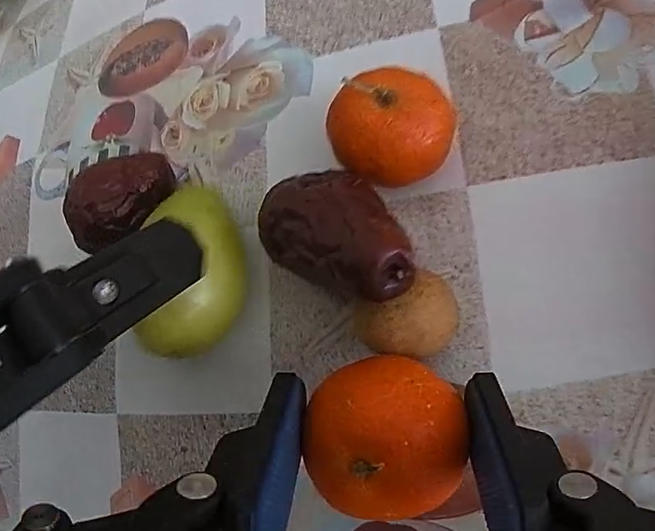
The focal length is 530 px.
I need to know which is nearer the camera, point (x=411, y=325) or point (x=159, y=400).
Point (x=411, y=325).
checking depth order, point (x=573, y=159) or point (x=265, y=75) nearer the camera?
Point (x=573, y=159).
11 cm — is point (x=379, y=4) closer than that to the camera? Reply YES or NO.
NO.
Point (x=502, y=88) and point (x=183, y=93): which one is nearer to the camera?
Point (x=502, y=88).
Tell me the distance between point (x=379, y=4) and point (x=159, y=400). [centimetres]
Approx. 16.1 cm.
